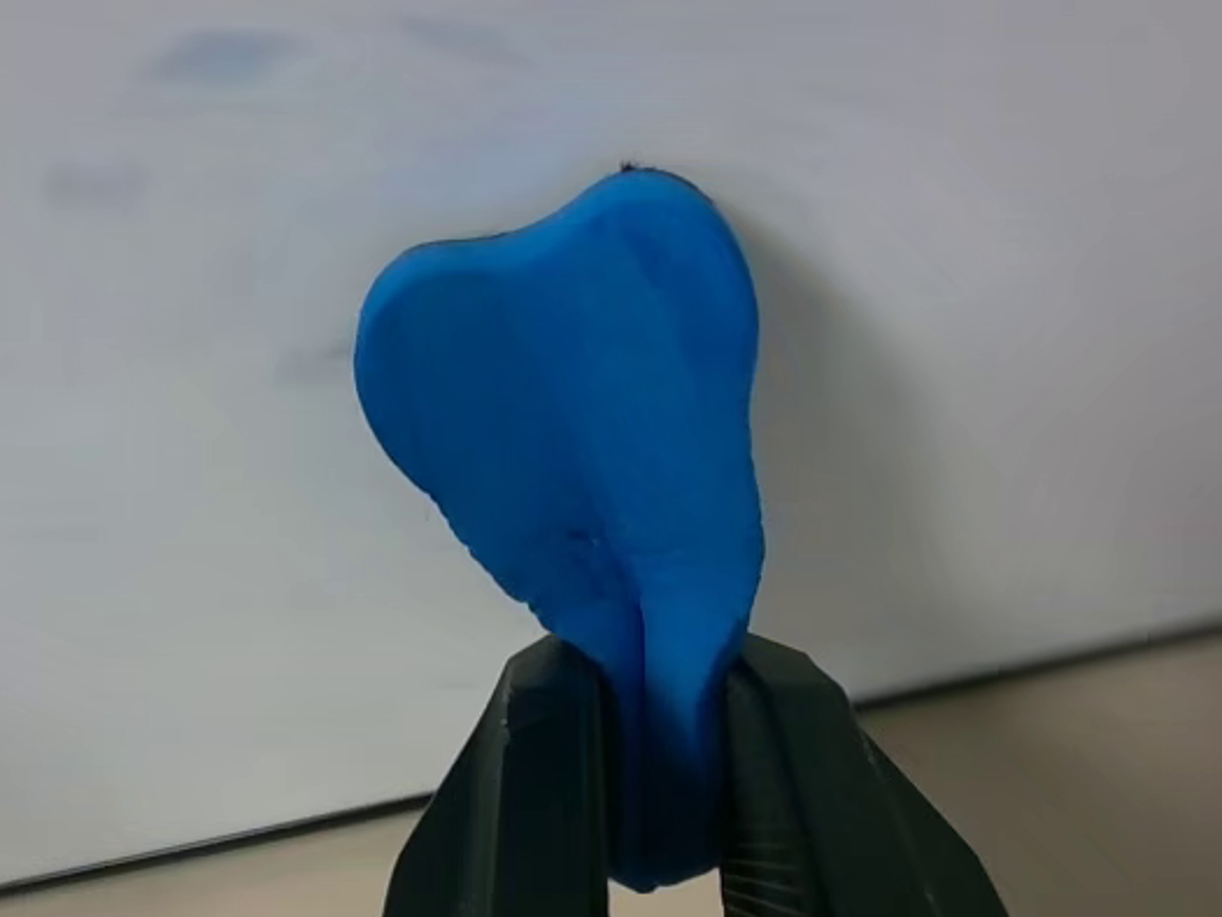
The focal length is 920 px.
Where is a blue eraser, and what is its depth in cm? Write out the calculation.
Pixel: (555, 371)
Endpoints: (515, 230), (721, 787)
Size in the image = √((721 − 515)² + (787 − 230)²) = 594 px
Physical size ≈ 5.4 cm
Distance = focal length × physical size ÷ size in the image = 920 × 5.4 ÷ 594 = 8.4 cm
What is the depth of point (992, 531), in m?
0.119
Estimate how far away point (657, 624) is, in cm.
8.5
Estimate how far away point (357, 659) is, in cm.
12.1
